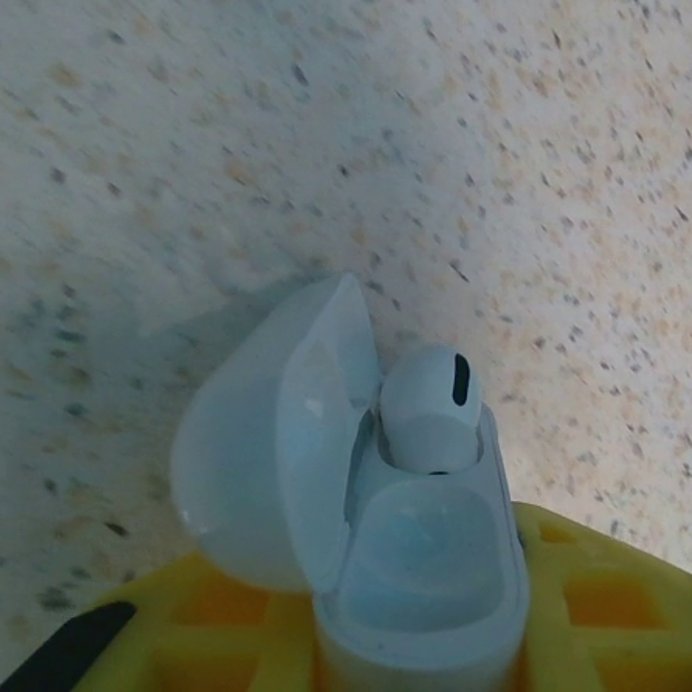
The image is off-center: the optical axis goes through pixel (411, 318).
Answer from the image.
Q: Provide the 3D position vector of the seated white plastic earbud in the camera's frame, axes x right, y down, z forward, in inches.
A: (0.1, 0.4, 3.2)
